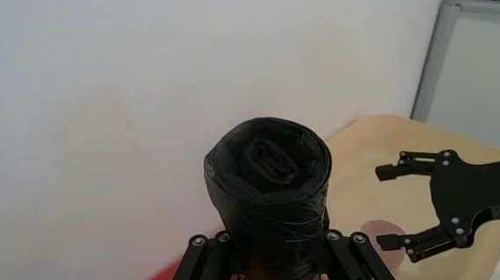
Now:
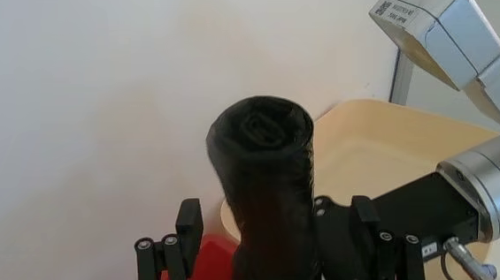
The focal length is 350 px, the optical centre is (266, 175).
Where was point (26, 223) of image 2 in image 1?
[89, 199]
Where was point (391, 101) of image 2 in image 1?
[412, 118]
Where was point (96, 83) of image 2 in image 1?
[156, 84]
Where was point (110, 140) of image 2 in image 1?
[162, 134]
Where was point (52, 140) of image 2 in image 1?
[117, 130]
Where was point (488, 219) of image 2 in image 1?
moved
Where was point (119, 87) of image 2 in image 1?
[174, 88]
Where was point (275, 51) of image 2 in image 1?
[308, 65]
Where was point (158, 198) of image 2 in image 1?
[195, 190]
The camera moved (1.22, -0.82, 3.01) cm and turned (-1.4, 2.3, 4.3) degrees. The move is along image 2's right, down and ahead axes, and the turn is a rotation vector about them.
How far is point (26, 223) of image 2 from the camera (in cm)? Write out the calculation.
In image 1: (89, 199)
Lens distortion: small
Without the rotation = (89, 199) rotated by (1.4, -2.3, -4.3) degrees = (73, 205)
Disparity in x = 73 - 26 = 47 px
Pixels from centre = 73 - 266 = -193 px
Depth = (focal length * move right - pixels from centre * move ahead) / disparity = (350 * 1.22 - (-193) * 3.01) / 47 = (427 - (-580.93)) / 47 = 1007.93 / 47 = 21.4 cm
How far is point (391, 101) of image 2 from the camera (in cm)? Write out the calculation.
In image 1: (412, 118)
Lens distortion: small
Without the rotation = (412, 118) rotated by (1.4, -2.3, -4.3) degrees = (391, 100)
Disparity in y = 100 - 101 = -1 px, too small to triangulate
Depth ~ 78.1 cm
